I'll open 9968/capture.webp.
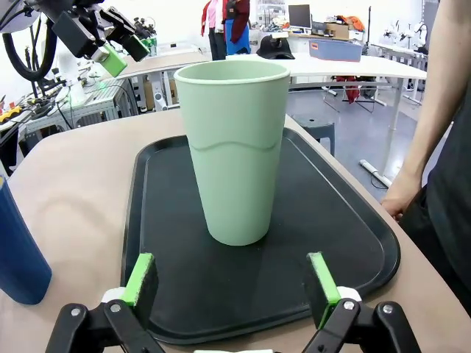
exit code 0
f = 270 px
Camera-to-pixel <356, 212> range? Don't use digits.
Twenty-eight centimetres.

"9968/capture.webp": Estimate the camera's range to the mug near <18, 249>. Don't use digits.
Seventeen centimetres.

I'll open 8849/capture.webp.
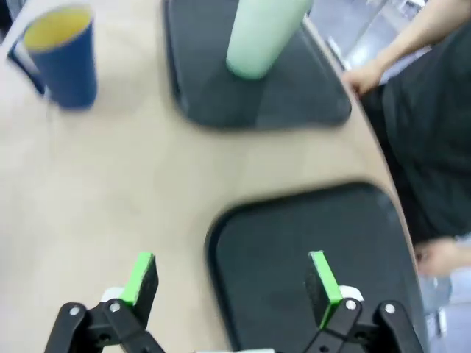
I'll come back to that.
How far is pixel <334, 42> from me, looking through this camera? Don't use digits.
One hundred ninety-eight centimetres.

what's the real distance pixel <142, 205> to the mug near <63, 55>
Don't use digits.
Seventeen centimetres.

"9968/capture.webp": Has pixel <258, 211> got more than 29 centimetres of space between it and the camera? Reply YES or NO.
NO.

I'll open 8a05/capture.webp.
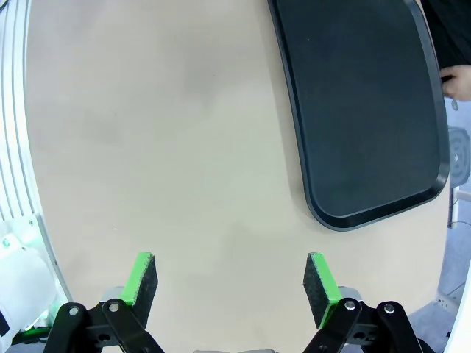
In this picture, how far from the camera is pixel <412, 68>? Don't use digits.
Thirty centimetres.

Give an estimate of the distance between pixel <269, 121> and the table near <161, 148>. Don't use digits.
Twelve centimetres.

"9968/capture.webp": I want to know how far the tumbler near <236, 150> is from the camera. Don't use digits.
Nineteen centimetres.

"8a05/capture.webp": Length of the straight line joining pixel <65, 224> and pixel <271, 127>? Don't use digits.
Twenty-seven centimetres.

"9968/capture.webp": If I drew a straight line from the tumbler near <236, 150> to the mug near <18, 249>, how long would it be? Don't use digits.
Twenty-one centimetres.

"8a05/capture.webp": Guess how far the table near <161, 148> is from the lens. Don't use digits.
Twenty-eight centimetres.

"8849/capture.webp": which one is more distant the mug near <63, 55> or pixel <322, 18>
Pixel <322, 18>.

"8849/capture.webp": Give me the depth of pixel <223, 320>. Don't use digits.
Twenty-two centimetres.

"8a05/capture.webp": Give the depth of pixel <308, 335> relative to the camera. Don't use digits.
Thirty-four centimetres.

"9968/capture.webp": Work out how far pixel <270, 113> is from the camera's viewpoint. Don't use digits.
Eighteen centimetres.

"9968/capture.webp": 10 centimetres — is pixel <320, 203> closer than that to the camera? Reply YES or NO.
NO.

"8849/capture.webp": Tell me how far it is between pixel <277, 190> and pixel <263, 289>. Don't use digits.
Eleven centimetres.

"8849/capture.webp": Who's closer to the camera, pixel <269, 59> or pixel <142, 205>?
Pixel <142, 205>.

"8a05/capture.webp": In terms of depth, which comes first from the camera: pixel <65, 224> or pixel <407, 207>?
Pixel <65, 224>.

